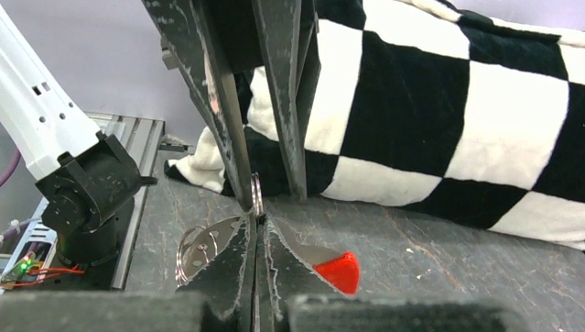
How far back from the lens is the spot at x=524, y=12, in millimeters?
670

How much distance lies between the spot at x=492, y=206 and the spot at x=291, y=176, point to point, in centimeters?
55

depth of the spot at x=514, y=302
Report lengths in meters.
0.55

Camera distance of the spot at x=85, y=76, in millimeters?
640

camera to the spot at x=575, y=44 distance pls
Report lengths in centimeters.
58

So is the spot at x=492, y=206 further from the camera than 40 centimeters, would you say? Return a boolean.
true

